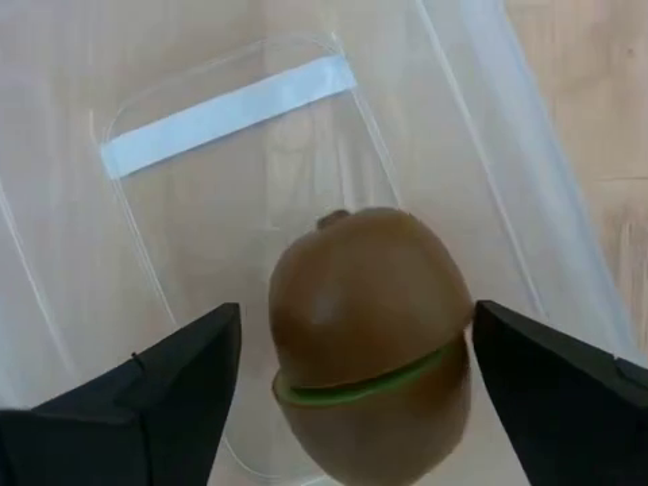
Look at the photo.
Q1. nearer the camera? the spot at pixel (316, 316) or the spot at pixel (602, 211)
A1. Out of the spot at pixel (316, 316) and the spot at pixel (602, 211), closest to the camera is the spot at pixel (316, 316).

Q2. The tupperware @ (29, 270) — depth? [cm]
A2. From where the picture was taken, the tupperware @ (29, 270) is about 13.5 cm away.

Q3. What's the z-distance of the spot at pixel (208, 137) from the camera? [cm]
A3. The depth of the spot at pixel (208, 137) is 13.7 cm.

